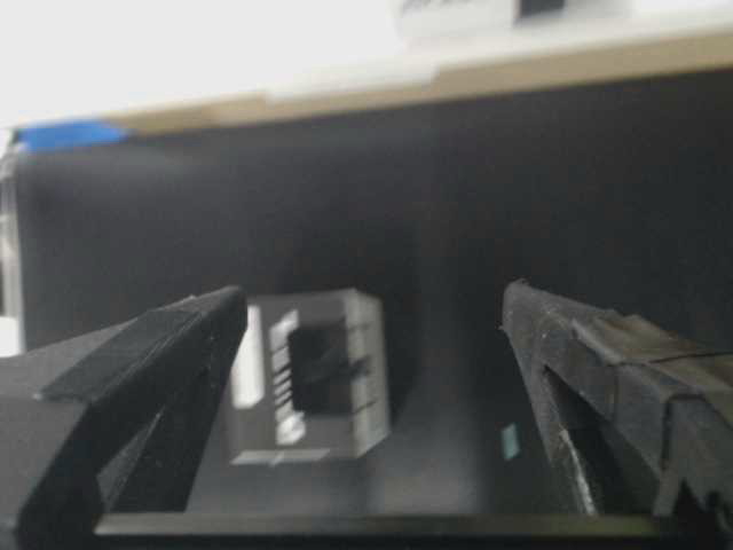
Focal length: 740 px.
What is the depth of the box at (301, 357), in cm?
26.3
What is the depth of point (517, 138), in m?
0.311
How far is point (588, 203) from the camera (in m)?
0.303
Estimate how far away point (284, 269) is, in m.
0.326
